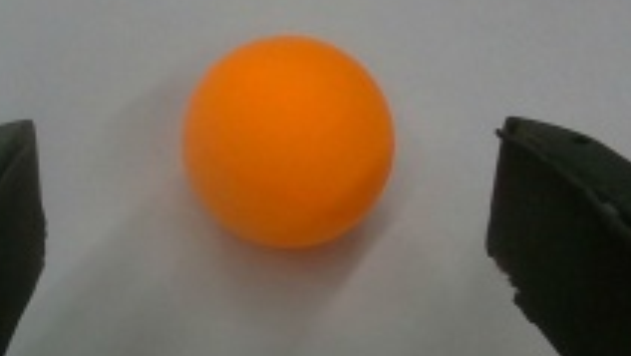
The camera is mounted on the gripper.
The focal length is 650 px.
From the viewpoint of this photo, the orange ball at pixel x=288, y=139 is 109 mm away.
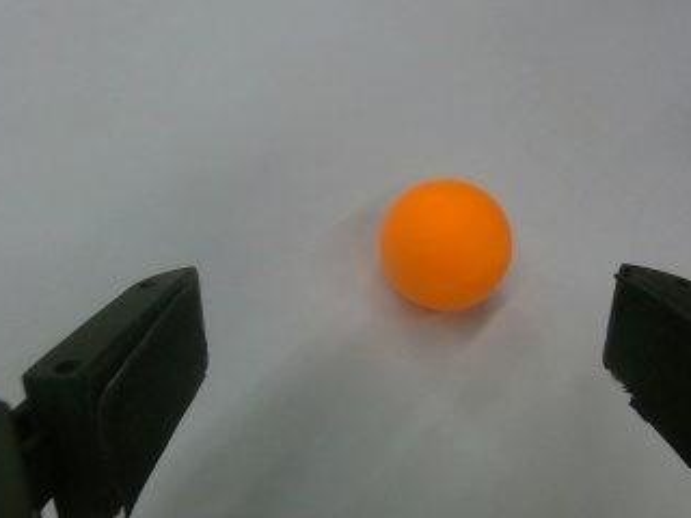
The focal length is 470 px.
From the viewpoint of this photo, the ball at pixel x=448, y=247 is 127 mm away.
